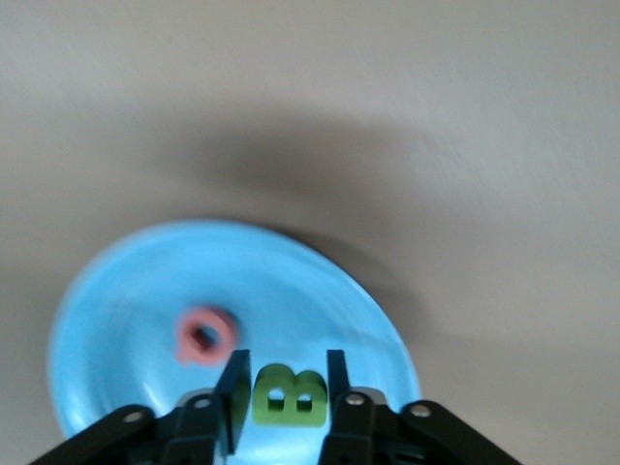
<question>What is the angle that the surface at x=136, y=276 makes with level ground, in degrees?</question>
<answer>33 deg</answer>
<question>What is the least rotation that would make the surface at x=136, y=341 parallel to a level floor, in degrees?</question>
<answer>7 deg</answer>
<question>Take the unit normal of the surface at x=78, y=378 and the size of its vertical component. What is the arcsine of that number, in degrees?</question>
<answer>60 deg</answer>
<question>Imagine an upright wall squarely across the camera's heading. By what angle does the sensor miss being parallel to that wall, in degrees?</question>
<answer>76 deg</answer>
